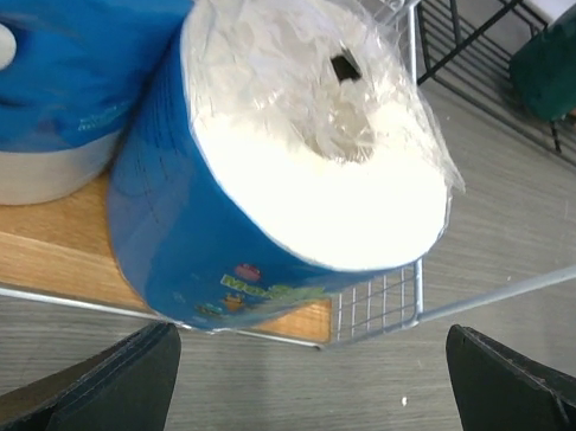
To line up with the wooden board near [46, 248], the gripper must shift left.
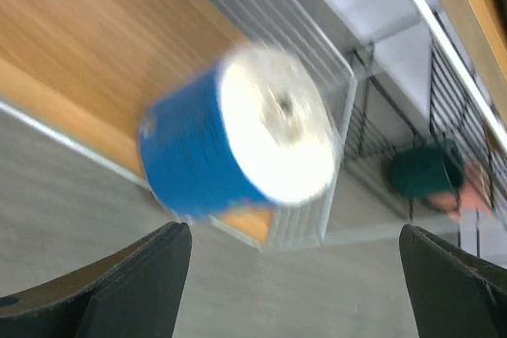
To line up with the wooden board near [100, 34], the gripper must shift left.
